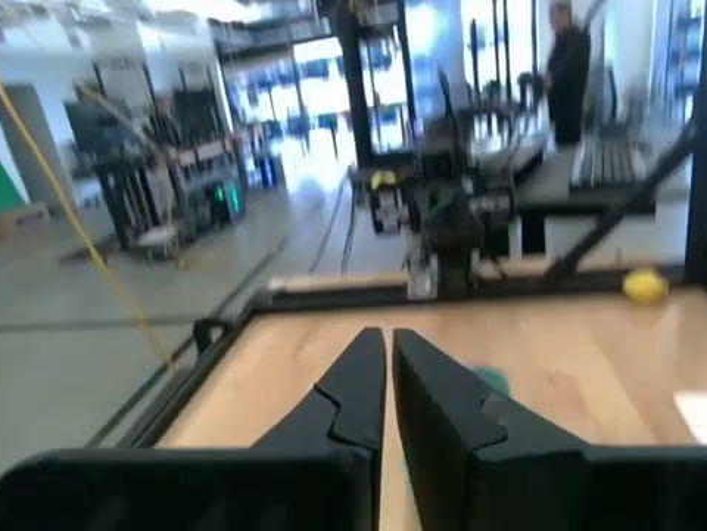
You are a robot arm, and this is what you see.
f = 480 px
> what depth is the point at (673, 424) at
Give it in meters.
Approximately 0.47 m
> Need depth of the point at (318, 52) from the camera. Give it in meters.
Approximately 5.03 m
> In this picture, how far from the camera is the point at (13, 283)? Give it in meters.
Approximately 4.25 m
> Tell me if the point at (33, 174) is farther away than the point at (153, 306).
Yes
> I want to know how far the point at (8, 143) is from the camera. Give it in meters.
Approximately 5.58 m
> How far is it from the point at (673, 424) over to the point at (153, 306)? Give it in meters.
Approximately 3.28 m
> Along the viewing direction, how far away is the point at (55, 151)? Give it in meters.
Approximately 5.09 m
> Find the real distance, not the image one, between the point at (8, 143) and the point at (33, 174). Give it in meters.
Approximately 0.42 m
